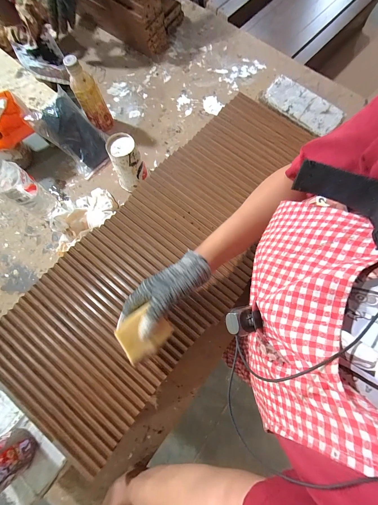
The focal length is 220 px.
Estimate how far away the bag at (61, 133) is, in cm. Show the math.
Opposite edges: (29, 109), (91, 176)
True span ≈ 23.3 cm
Apparent span = sqrt((91 - 29)^2 + (176 - 109)^2) = 91 px
Depth = focal length * true span / apparent span = 220 * 23.3 / 91 = 56.3 cm
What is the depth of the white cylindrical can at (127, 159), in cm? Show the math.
Opposite edges: (114, 133), (137, 186)
True span ≈ 13.5 cm
Apparent span = sqrt((137 - 114)^2 + (186 - 133)^2) = 58 px
Depth = focal length * true span / apparent span = 220 * 13.5 / 58 = 51.2 cm
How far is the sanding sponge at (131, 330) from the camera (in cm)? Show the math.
Opposite edges: (125, 354), (169, 322)
True span ≈ 7.5 cm
Apparent span = sqrt((169 - 125)^2 + (354 - 322)^2) = 54 px
Depth = focal length * true span / apparent span = 220 * 7.5 / 54 = 30.6 cm
